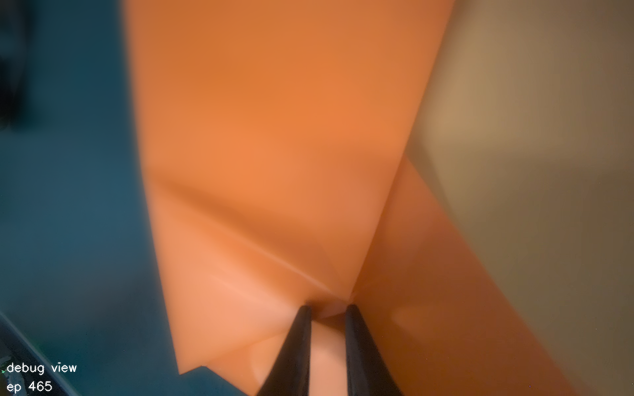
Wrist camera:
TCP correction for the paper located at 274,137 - 1.8 cm left, 6.6 cm up
